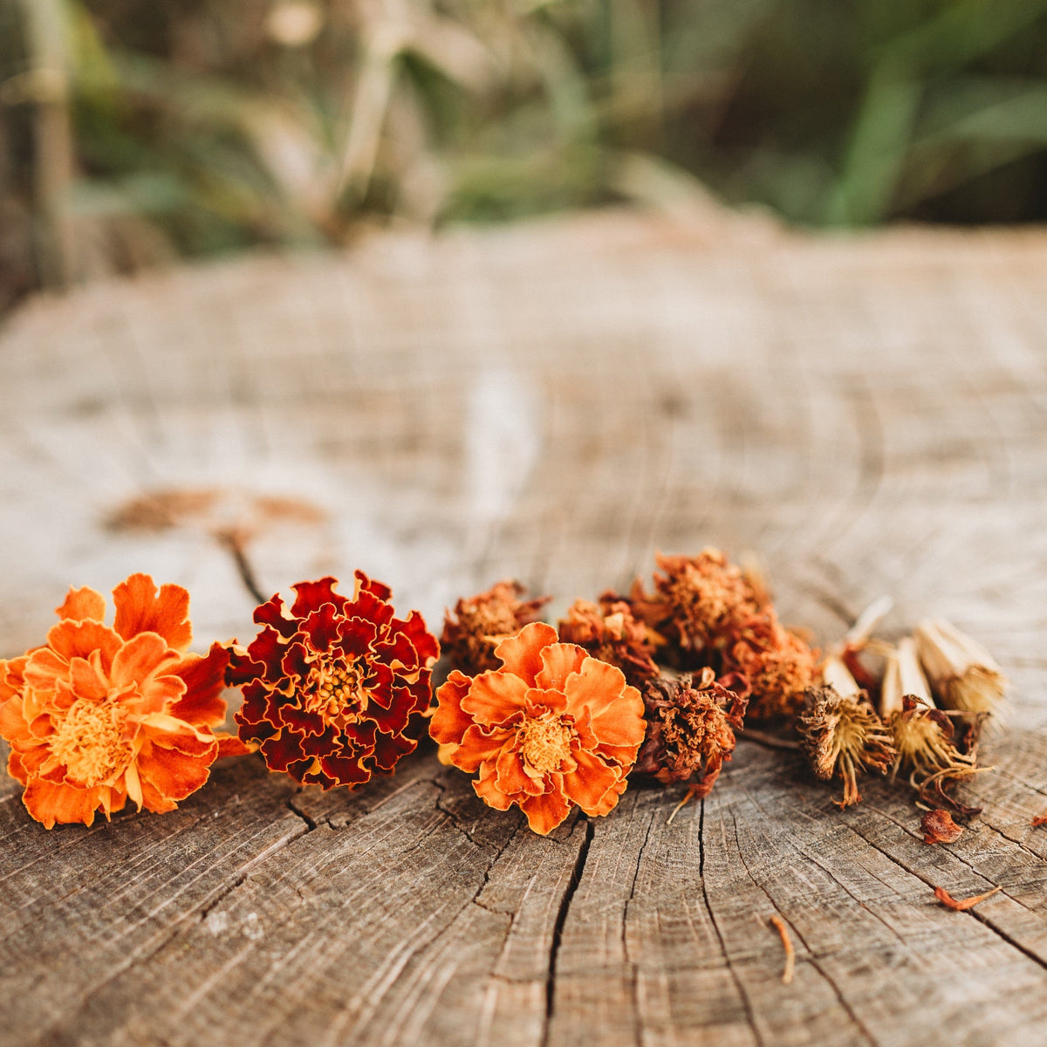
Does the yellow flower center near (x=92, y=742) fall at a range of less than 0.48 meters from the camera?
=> Yes
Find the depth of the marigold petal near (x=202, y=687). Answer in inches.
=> Approximately 10.5 inches
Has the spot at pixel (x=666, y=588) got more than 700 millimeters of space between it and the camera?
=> No
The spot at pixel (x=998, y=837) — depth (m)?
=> Approximately 0.263 meters
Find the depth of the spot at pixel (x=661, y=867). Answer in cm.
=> Approximately 25.5 centimeters
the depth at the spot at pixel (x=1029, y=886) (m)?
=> Approximately 0.250 meters
